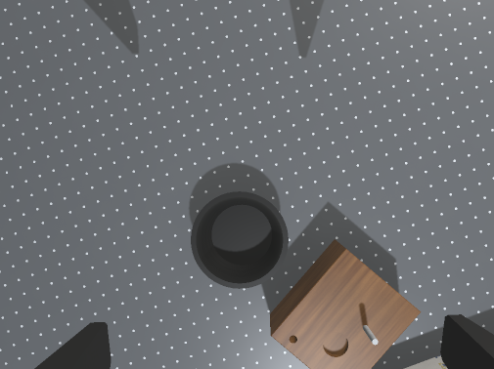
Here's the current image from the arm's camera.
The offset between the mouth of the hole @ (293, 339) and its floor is 0.5 inches.
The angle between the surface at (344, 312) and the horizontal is 0°.
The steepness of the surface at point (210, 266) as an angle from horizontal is 77°.
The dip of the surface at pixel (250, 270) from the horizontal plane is 73°.
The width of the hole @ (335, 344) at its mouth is 0.7 inches.
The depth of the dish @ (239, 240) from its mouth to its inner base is 1.2 inches.
